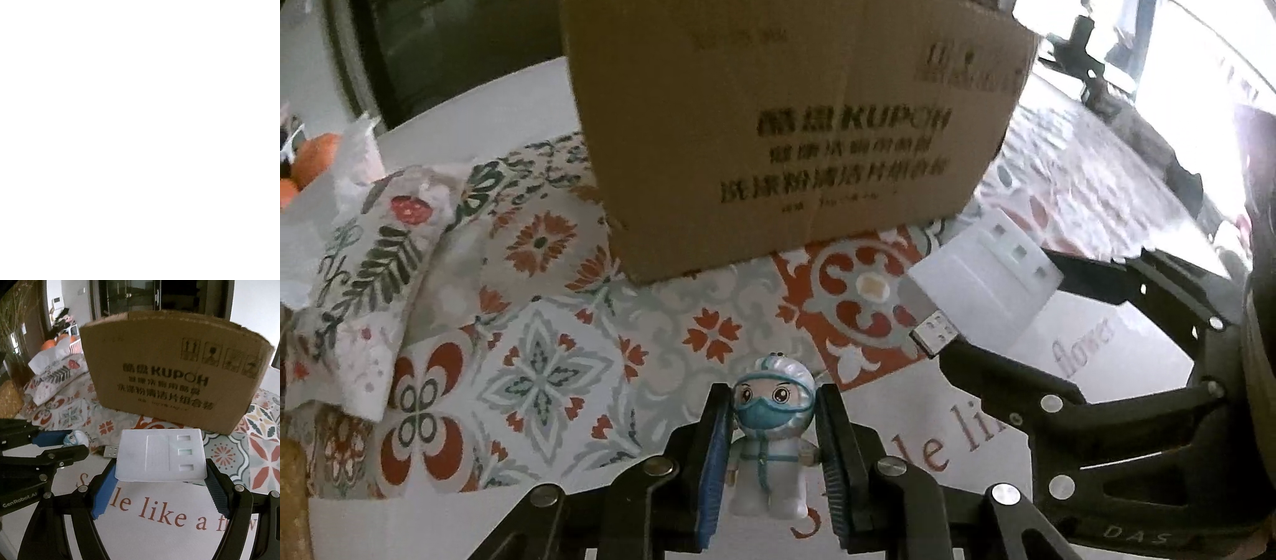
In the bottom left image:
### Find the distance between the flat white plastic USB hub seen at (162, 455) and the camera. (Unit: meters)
~0.108 meters

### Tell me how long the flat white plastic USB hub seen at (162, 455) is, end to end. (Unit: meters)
~0.073 meters

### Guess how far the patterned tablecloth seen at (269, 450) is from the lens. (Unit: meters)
~0.178 meters

